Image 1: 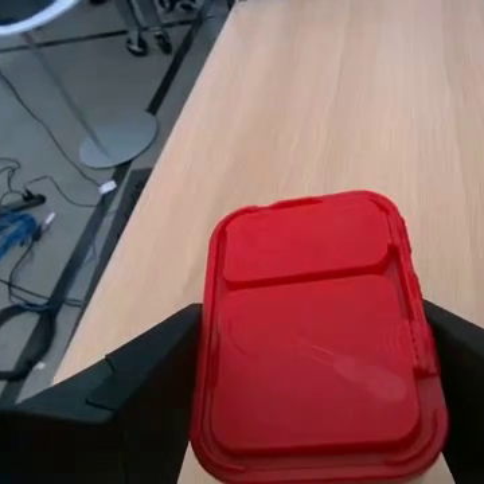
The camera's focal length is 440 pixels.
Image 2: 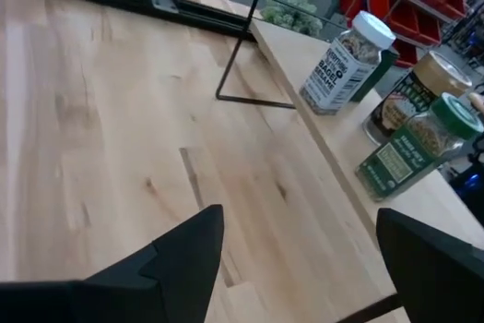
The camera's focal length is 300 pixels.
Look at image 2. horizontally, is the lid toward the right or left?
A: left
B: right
B
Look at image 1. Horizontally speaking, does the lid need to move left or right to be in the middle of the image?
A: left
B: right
A
